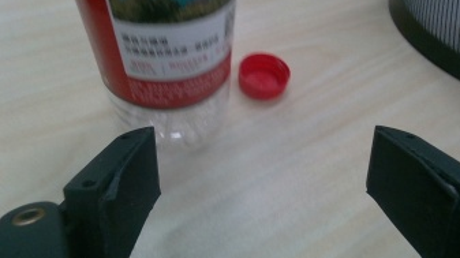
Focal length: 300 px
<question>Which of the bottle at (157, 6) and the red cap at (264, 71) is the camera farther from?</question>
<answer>the red cap</answer>
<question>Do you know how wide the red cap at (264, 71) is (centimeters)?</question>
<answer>about 3.2 cm</answer>
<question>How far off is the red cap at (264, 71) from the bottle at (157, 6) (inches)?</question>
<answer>about 4.6 in</answer>
